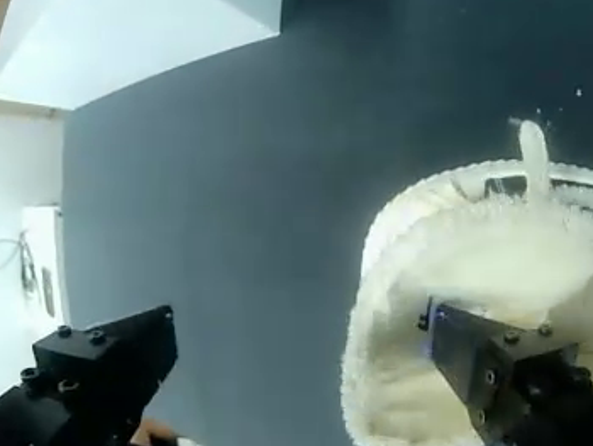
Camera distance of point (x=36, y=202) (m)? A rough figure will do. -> Point (x=36, y=202) sits about 1.06 metres away.
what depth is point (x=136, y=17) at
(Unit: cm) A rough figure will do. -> I'd estimate 19 centimetres.
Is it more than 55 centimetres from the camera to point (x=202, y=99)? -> Nope.
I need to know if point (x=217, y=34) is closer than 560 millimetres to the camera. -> Yep.
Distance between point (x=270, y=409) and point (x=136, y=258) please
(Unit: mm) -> 197 millimetres or so.
